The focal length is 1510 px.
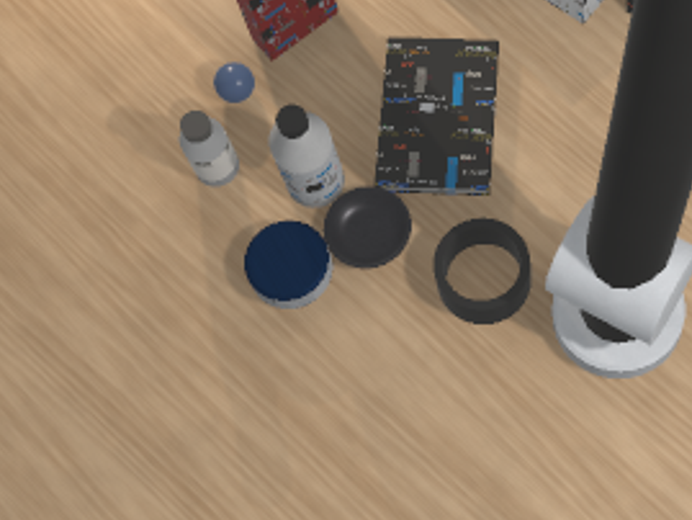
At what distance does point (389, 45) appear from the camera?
1.597 meters

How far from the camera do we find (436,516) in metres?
1.436

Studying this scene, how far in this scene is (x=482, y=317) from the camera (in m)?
1.473

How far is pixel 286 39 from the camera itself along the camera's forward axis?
161.0 centimetres

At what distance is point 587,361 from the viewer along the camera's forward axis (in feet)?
4.704

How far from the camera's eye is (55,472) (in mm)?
1502

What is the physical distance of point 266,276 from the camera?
4.936ft

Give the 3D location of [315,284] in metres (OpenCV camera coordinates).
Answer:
(-0.030, 0.024, 1.497)

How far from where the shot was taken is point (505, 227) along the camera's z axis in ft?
4.838

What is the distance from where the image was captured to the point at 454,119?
155.7 centimetres
